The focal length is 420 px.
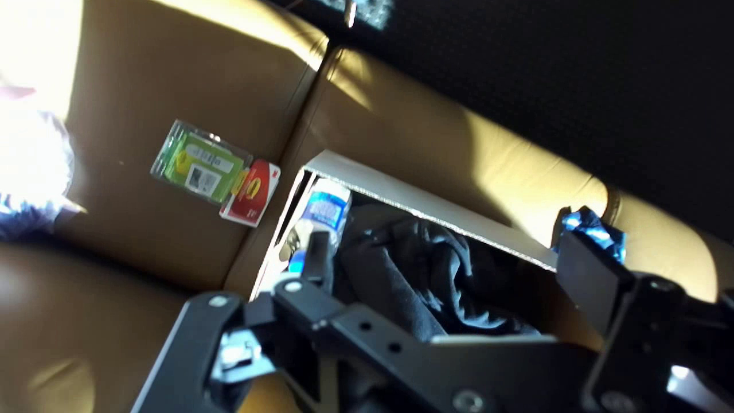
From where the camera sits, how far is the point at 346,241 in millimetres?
575

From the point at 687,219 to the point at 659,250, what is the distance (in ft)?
0.569

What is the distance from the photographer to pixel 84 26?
24.36 inches

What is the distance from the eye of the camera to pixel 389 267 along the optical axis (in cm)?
53.8

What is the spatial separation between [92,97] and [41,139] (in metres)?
0.092

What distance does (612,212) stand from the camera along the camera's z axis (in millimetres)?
790

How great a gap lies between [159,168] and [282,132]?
0.196 metres

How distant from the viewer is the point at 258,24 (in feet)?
2.195

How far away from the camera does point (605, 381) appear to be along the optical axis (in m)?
0.072

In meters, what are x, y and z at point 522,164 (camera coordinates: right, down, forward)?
(0.270, -0.076, 0.742)

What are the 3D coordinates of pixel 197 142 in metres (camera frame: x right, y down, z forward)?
(-0.257, -0.098, 0.630)

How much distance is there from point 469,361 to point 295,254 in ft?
1.385

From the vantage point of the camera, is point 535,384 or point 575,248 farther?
point 575,248

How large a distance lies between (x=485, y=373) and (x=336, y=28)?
2.502 feet

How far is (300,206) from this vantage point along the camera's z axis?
47.9cm

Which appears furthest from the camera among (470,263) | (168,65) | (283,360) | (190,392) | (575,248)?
(168,65)

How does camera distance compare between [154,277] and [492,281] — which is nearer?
[492,281]

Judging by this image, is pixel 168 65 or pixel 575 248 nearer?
pixel 575 248

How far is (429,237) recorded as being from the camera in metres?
0.532

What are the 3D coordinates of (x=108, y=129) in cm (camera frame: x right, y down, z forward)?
(-39.4, -11.8, 63.6)

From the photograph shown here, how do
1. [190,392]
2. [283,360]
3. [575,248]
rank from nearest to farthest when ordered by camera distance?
[190,392] < [283,360] < [575,248]

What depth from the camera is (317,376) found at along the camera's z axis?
102 millimetres

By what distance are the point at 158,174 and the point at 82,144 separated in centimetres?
12.2
